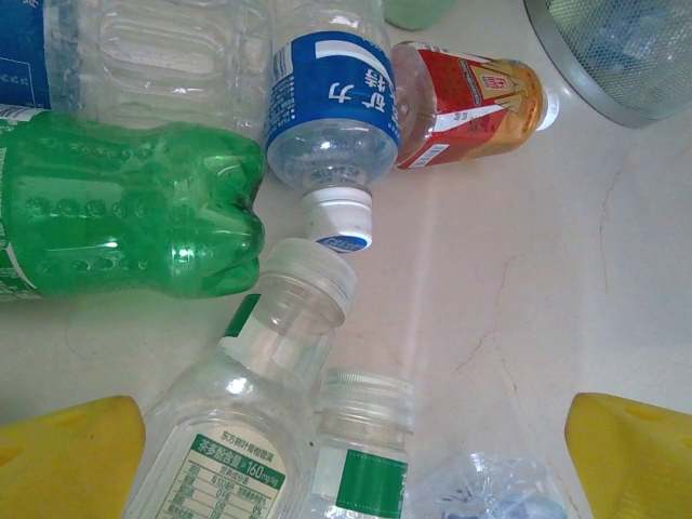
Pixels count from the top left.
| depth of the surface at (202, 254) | 13 cm |
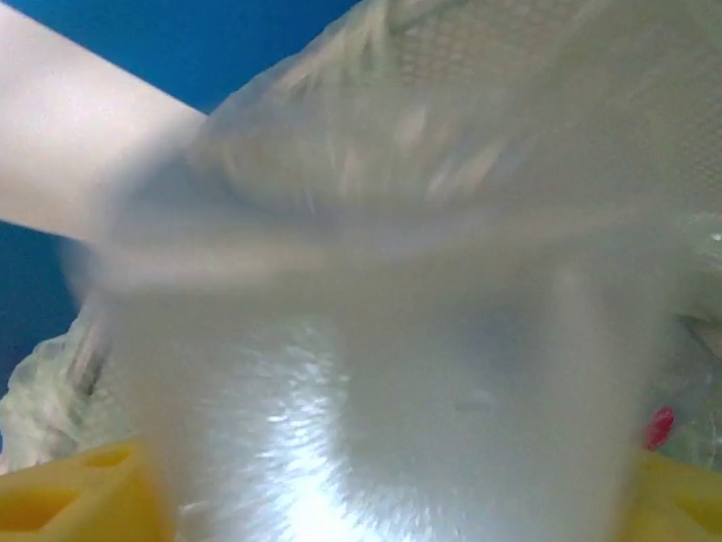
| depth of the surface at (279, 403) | 8 cm |
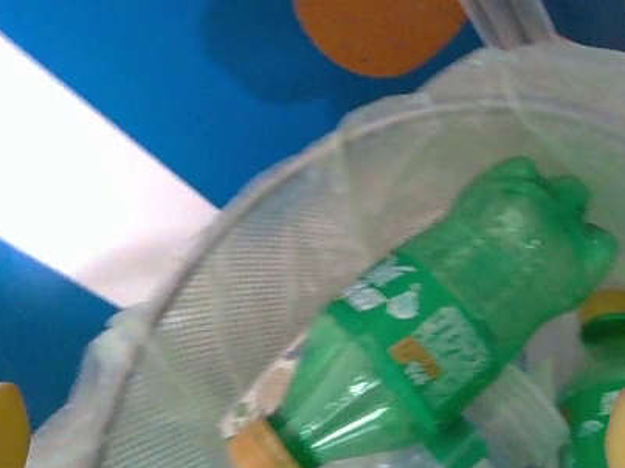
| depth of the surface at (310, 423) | 21 cm |
